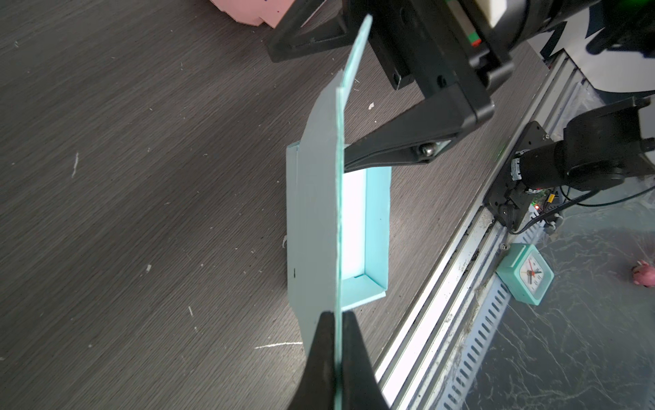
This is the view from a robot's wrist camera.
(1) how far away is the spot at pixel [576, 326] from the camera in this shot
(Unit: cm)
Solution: Around 37.9 cm.
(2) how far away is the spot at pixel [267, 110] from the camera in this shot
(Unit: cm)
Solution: Around 28.6 cm.
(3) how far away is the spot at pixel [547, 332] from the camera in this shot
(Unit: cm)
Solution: Around 36.0 cm.
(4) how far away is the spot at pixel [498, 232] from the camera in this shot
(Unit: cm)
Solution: Around 36.3 cm.
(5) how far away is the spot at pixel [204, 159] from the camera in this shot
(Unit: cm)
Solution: Around 25.7 cm.
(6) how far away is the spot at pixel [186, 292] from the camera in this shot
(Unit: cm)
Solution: Around 23.4 cm.
